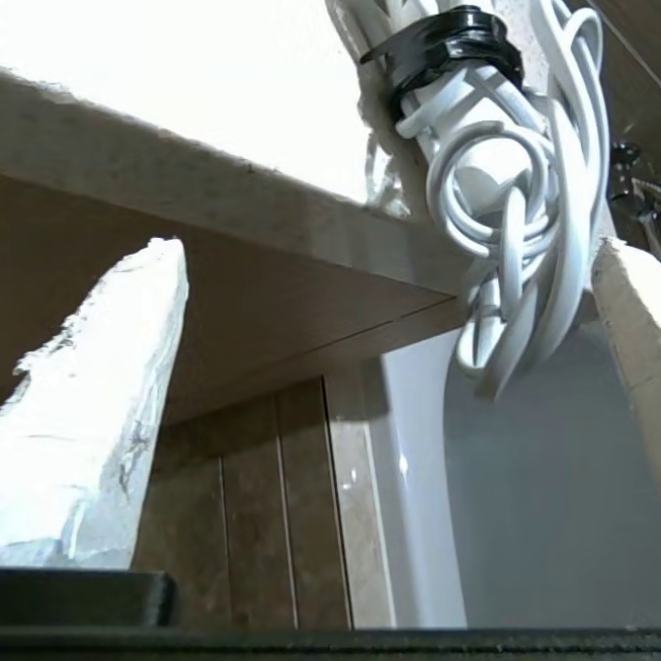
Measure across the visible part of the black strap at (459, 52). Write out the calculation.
Physical span: about 3.9 cm
Endpoints: (385, 77), (506, 38)
Span in pixels = sqrt((506 - 385)^2 + (77 - 38)^2) = 127 px
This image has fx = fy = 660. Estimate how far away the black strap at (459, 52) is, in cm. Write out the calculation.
Distance from the camera = focal length * physical span / span in pixels = 660 * 3.9 / 127 = 20.3 cm
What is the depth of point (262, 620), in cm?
55.7
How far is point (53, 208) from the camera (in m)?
0.205
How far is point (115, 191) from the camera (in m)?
0.190
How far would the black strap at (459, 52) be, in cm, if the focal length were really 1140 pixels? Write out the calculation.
Distance from the camera = focal length * physical span / span in pixels = 1140 * 3.9 / 127 = 35.0 cm
